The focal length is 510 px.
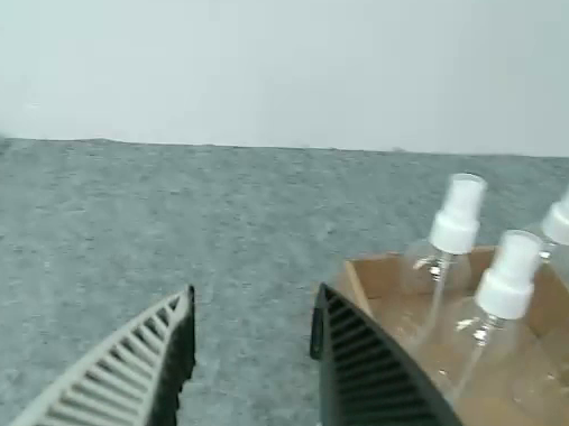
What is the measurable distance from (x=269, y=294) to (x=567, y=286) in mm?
196

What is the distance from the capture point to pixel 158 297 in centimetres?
33.2

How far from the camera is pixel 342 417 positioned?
86 mm

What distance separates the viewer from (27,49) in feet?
1.355

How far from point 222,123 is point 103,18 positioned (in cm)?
13.4

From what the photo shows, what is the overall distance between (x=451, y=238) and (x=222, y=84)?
254 millimetres

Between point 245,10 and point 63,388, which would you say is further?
point 245,10

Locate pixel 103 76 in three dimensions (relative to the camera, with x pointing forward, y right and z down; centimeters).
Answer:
(43.4, -15.7, -11.8)

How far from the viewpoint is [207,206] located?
1.315ft

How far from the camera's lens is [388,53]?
0.447 metres

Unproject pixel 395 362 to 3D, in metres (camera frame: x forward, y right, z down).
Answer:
(0.097, 0.021, 0.028)

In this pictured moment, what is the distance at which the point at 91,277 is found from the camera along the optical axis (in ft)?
1.104

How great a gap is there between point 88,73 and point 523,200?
1.307 ft

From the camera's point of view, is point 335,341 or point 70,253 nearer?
point 335,341

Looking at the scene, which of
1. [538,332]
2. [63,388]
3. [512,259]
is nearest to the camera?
[63,388]

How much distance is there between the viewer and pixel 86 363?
0.092m

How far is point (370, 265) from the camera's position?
0.340m
